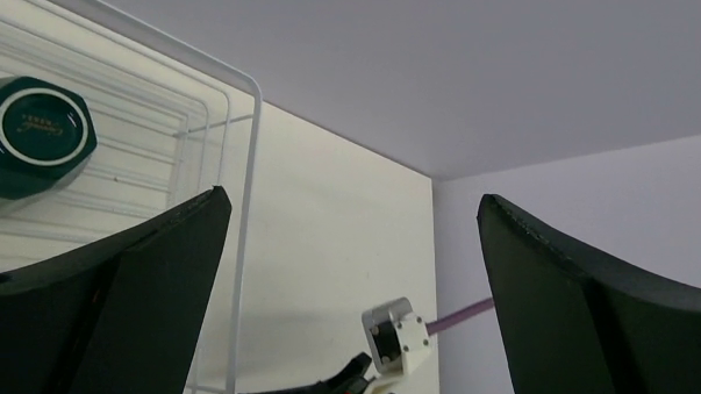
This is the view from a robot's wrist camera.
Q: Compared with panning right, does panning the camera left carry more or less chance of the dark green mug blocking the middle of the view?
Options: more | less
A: more
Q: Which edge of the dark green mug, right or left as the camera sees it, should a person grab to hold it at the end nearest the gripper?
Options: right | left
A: right
